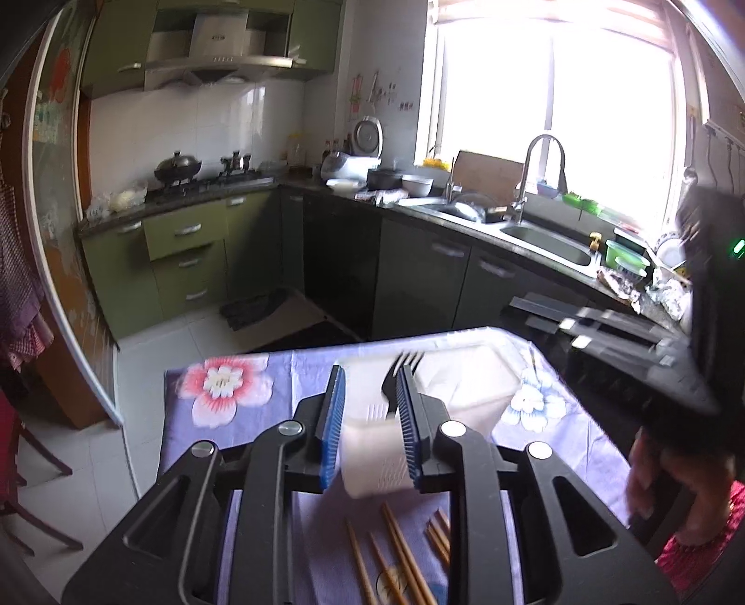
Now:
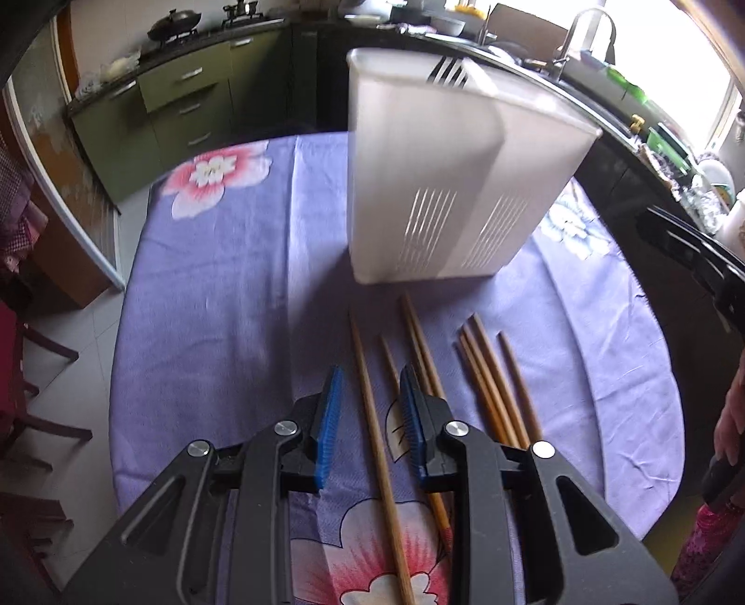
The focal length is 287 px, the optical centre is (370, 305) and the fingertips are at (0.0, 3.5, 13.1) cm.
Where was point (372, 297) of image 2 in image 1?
[361, 506]
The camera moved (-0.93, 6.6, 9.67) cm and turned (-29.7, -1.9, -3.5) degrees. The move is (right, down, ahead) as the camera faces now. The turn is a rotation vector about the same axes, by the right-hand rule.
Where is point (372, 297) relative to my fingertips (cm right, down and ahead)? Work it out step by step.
Match in image 1: (361, 506)
Lens distortion: too large to triangulate
Depth ~ 22.0 cm
Right of the camera = (x - centre x) * depth / focal length = (372 - 370) * 22.0 / 287 = 0.2 cm
Down from the camera = (y - centre y) * depth / focal length = (297 - 305) * 22.0 / 287 = -0.6 cm
From the fingertips = (right, down, depth) - fingertips = (0.2, -0.6, 22.0) - (0.0, 3.5, 13.1) = (0.2, -4.1, 8.9) cm
Between the fingers? no
